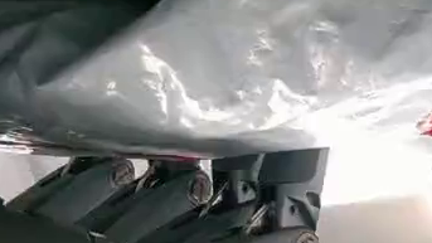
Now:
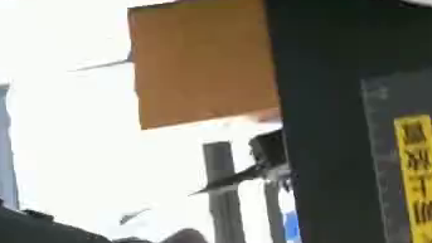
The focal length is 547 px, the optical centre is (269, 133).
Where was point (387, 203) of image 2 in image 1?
out of view
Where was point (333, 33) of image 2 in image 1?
out of view
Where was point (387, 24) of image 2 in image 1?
out of view
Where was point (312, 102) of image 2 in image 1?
out of view
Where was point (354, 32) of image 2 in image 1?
out of view
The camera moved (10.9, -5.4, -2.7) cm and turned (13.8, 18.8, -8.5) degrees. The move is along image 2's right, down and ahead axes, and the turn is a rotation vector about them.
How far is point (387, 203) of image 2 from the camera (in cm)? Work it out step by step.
Same point in image 1: out of view, so can't triangulate
Depth ≈ 32.6 cm
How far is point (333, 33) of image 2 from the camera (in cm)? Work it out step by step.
Same point in image 1: out of view, so can't triangulate
Depth ≈ 33.7 cm
